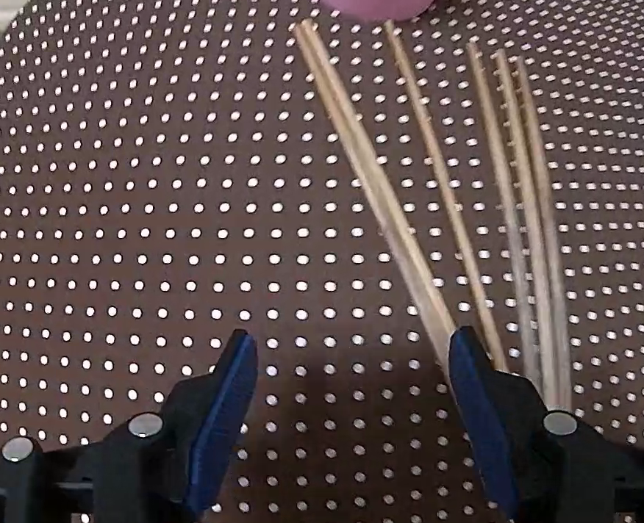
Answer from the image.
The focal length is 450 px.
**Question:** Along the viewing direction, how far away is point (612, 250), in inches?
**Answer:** 8.1

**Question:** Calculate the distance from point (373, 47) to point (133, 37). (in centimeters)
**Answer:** 13.7

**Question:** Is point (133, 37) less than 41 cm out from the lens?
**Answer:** Yes.

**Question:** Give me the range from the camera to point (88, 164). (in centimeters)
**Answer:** 19.8

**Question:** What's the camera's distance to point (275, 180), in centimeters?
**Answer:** 20.3

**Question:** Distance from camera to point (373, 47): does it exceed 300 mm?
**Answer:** No.

